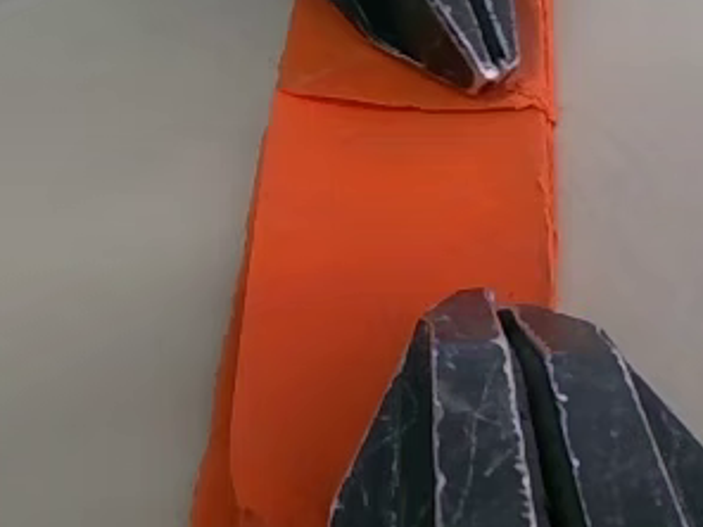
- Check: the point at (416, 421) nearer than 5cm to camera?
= Nope
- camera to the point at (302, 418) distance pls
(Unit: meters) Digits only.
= 0.100
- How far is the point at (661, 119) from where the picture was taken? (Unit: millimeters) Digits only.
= 123
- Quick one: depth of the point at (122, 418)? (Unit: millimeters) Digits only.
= 113
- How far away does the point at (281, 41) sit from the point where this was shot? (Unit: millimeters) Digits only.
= 143
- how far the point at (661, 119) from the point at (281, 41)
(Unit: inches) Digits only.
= 2.3
